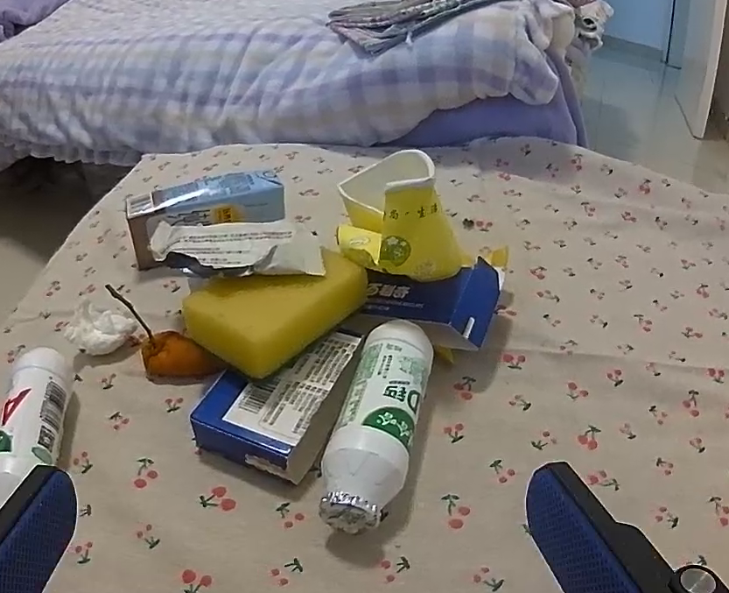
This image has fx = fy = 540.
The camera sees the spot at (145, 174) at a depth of 0.55 m.
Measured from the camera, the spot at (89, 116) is 0.75 m away.
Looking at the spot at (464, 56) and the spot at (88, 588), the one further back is the spot at (464, 56).
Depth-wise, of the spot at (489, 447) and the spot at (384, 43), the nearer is the spot at (489, 447).
